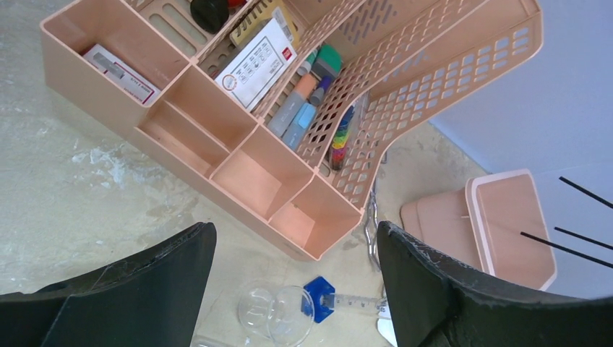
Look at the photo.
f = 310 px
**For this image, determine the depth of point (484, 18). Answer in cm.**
37.8 cm

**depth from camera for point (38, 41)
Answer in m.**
0.279 m

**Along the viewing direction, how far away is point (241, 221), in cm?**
36.4 cm

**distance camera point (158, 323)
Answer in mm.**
92 mm

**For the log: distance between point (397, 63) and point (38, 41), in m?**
0.355 m

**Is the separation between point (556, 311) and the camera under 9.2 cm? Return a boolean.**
True

